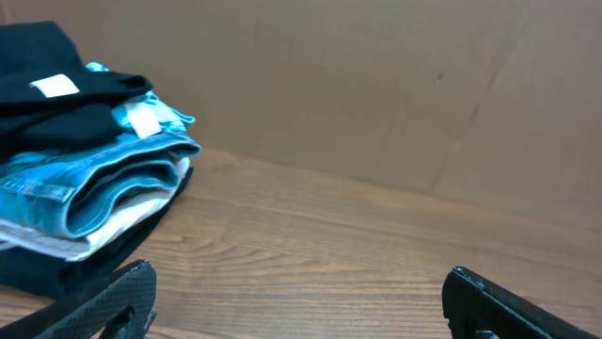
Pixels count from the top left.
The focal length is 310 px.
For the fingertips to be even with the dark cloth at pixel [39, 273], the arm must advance 134 mm.
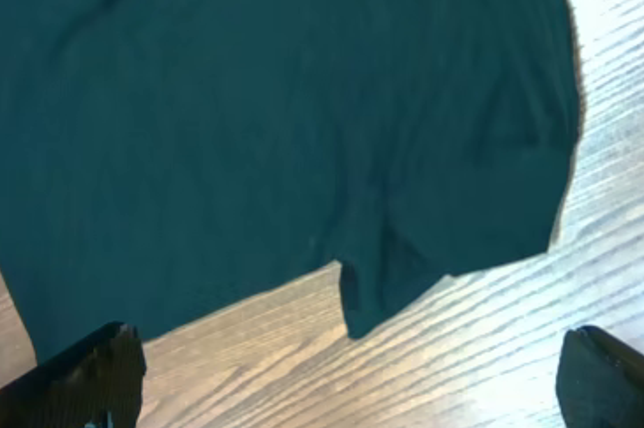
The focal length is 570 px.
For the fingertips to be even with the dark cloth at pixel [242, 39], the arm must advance 361 mm.
